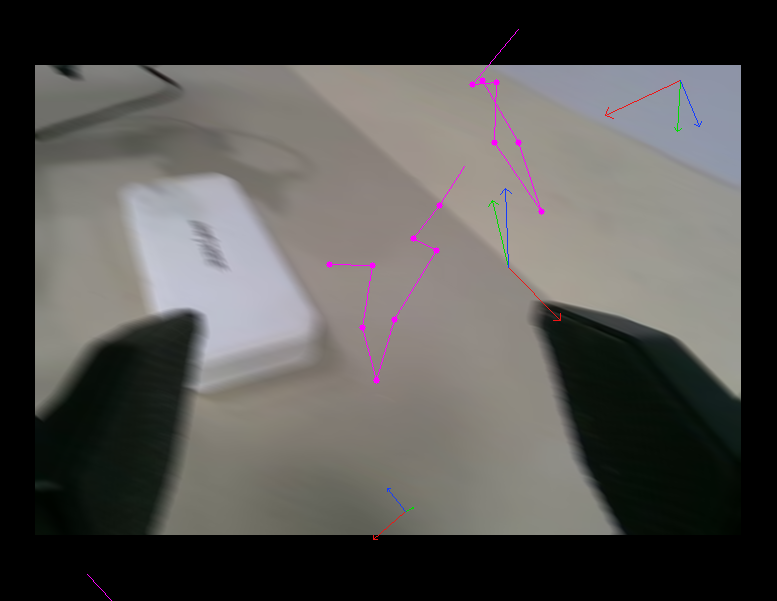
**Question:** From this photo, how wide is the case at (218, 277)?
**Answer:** 8.5cm.

